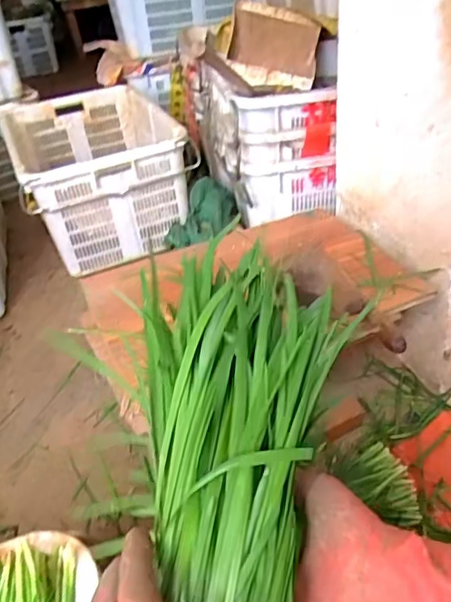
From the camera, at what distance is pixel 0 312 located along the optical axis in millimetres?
1425

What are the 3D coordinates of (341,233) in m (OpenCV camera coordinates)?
(0.236, -0.136, 1.088)

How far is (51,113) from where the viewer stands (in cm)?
181.3

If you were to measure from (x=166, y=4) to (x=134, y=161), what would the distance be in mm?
857

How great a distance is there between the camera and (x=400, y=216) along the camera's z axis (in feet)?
3.26

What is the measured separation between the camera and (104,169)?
54.19 inches

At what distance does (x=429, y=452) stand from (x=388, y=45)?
765 millimetres

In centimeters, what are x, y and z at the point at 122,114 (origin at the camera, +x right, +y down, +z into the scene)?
(-35.9, -65.4, 191.9)

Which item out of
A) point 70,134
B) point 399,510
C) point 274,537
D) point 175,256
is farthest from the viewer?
point 70,134

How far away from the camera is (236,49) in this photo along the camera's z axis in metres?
1.49

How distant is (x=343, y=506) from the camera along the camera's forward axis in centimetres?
33.3

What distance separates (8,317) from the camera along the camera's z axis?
1450 millimetres

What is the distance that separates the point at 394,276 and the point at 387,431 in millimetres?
302

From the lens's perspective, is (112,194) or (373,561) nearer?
(373,561)

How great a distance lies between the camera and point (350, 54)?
3.323 feet

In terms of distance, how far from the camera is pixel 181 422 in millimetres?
353

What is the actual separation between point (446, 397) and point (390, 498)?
0.32 m

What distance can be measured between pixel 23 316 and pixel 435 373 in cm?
103.3

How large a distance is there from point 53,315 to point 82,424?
0.42 metres

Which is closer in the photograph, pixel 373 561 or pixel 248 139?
pixel 373 561

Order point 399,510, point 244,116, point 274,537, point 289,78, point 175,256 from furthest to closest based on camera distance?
point 289,78, point 244,116, point 175,256, point 399,510, point 274,537

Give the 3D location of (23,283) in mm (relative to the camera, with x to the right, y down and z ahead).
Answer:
(-560, -48, 1523)

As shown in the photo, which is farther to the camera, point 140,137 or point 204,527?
point 140,137
